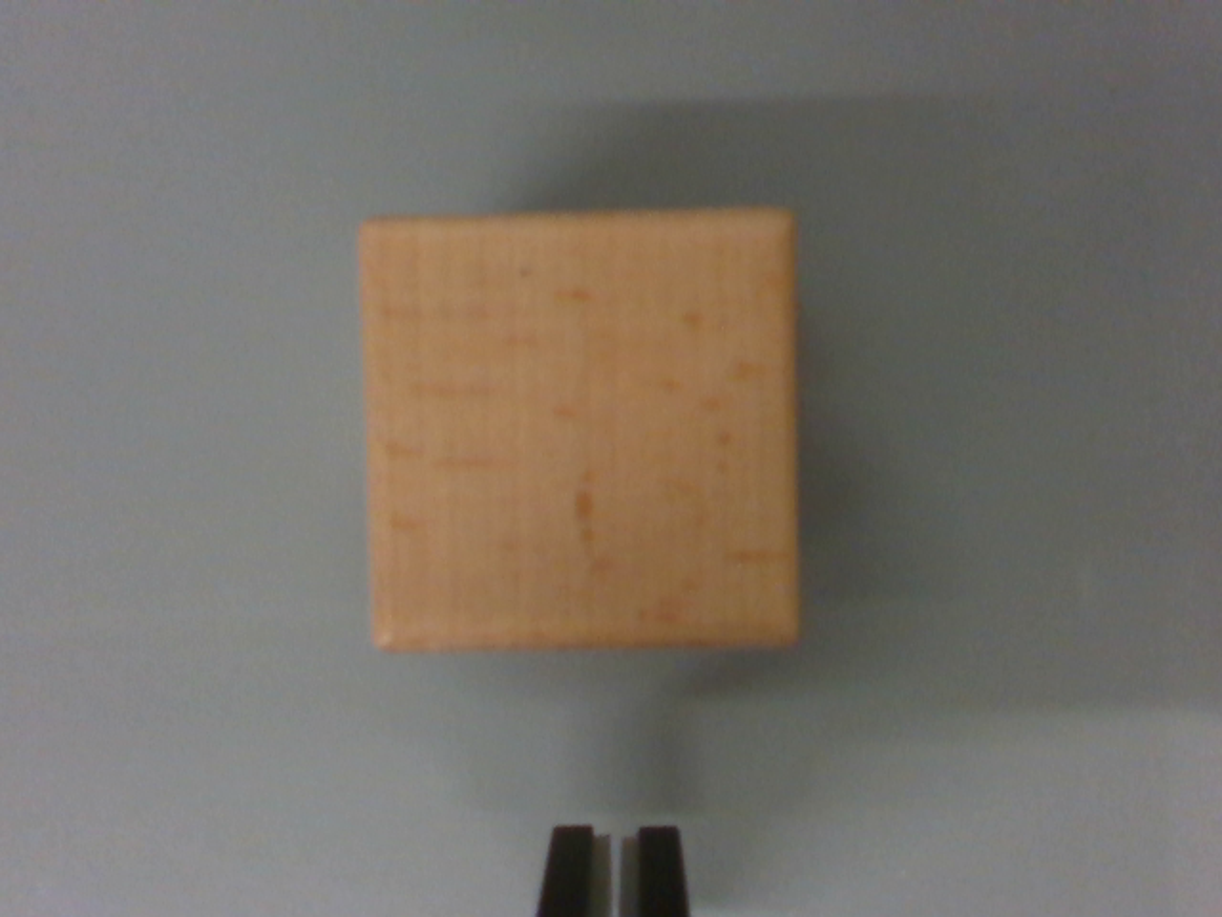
To fit around the small wooden cube, the fingers should spread 4.3 cm.
Relative to the camera, the small wooden cube sits at a depth of 11.8 cm.
